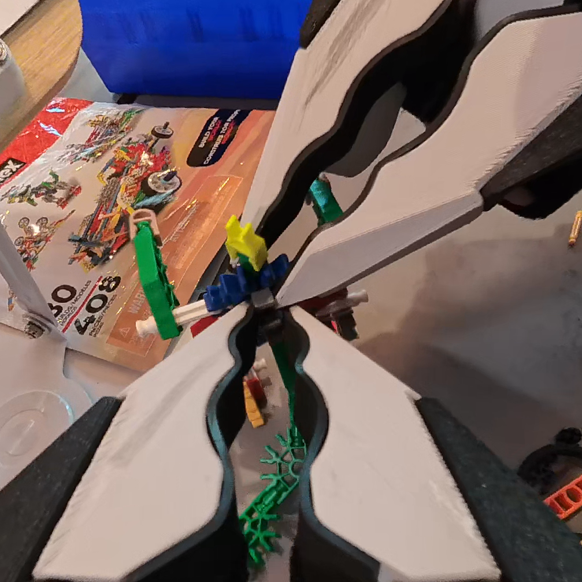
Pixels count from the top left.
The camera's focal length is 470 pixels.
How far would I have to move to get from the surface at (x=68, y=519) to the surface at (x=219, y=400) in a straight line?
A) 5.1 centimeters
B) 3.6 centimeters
B) 3.6 centimeters
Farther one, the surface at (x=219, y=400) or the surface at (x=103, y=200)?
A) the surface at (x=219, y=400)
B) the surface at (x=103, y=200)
B) the surface at (x=103, y=200)
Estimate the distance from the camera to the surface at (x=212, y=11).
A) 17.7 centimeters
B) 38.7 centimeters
B) 38.7 centimeters
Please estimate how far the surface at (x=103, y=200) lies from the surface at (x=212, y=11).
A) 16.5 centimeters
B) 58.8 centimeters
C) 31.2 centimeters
A) 16.5 centimeters
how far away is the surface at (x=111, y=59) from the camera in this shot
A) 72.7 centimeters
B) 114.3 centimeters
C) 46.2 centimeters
C) 46.2 centimeters
